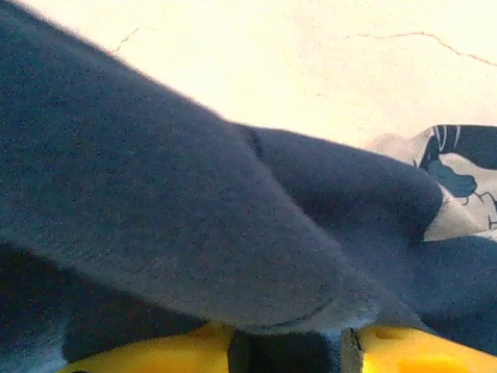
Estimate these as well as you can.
In your own frame, how far and which ways do you need to move to touch the navy cloth located at (290, 252)? Use a full sentence.
Getting the fingertips onto the navy cloth located at (290, 252) requires moving 1 mm left, 36 mm up and 20 mm back.
